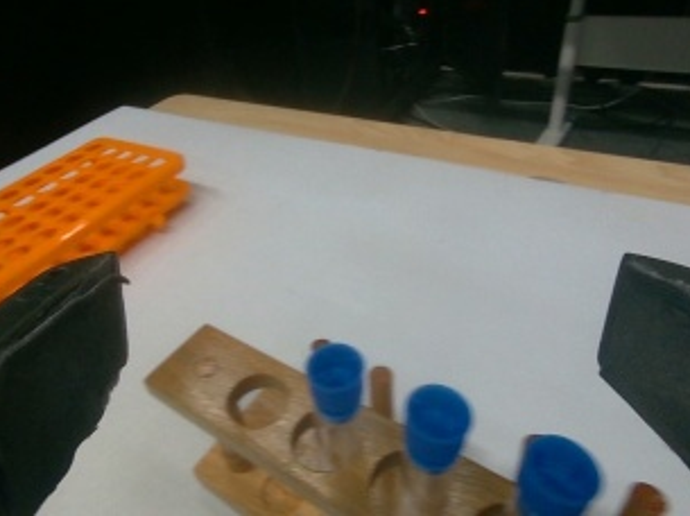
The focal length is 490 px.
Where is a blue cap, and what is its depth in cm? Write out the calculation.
Position in the image: (437, 410)
Edges: (438, 385), (438, 471)
Size in pixels = 471 - 385 = 86 px
Real size ~ 2.1 cm
Distance = focal length * real size / size in pixels = 490 * 2.1 / 86 = 12.0 cm
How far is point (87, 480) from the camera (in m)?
0.25
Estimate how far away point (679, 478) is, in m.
0.22
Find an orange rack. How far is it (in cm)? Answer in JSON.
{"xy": [87, 204], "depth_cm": 38.5}
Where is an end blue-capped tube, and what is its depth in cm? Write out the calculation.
Position in the image: (559, 480)
Edges: (519, 475), (598, 475)
Size in pixels = 598 - 519 = 79 px
Real size ~ 1.7 cm
Distance = focal length * real size / size in pixels = 490 * 1.7 / 79 = 10.5 cm
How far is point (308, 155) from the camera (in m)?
0.50
